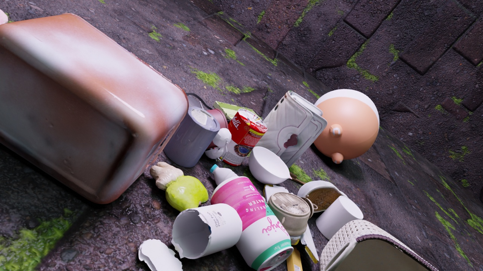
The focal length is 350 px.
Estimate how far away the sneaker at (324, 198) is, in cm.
91.1
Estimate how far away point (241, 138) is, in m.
0.81
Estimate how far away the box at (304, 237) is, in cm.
76.1
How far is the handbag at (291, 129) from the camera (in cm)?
97.3
